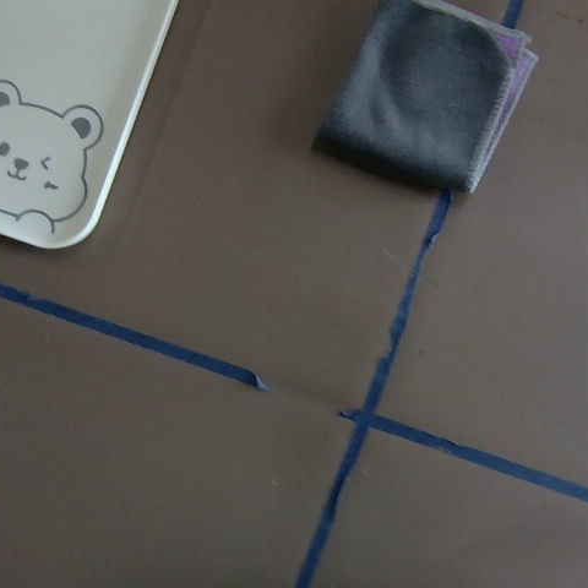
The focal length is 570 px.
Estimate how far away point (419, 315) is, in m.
0.407
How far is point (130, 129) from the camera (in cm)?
41.8
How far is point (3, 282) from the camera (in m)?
0.418
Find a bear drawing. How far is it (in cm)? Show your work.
Pixel: (26, 147)
Opposite edges: (11, 217), (43, 106)
Size in the image = √((43 - 11)² + (217 - 106)²) = 116 px
True size ≈ 8.6 cm
Depth = focal length · true size / size in the image = 570 · 8.6 / 116 = 42.3 cm
